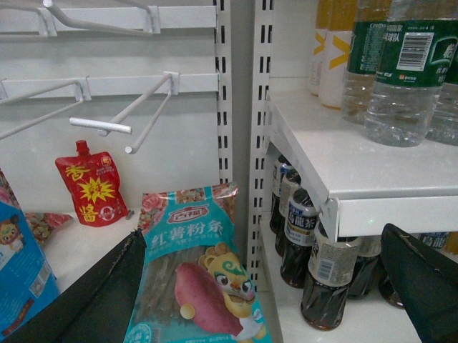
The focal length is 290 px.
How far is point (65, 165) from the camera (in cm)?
50.2
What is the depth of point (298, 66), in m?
0.514
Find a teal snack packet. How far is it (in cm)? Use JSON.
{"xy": [201, 271], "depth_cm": 40.4}
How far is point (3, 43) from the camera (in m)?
0.442
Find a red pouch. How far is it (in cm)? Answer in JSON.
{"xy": [92, 186], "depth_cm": 53.5}
